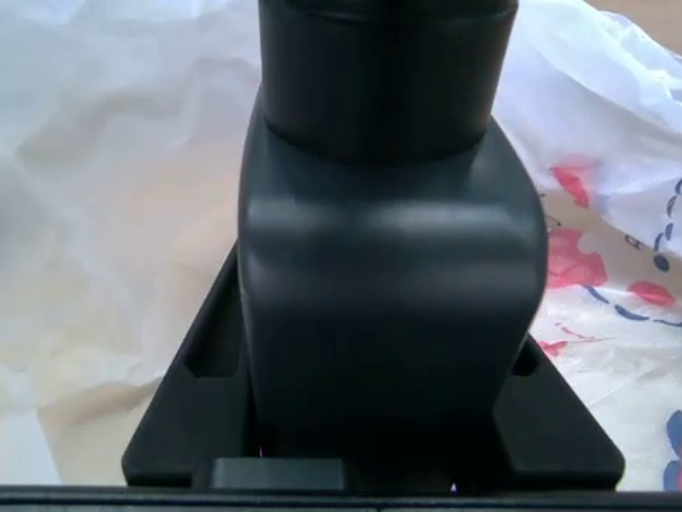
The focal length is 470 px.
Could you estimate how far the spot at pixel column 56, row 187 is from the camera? 13.3cm.
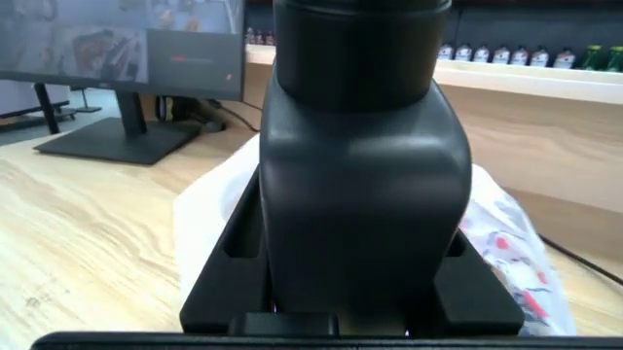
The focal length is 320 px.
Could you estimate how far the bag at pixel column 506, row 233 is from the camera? 30.8cm.
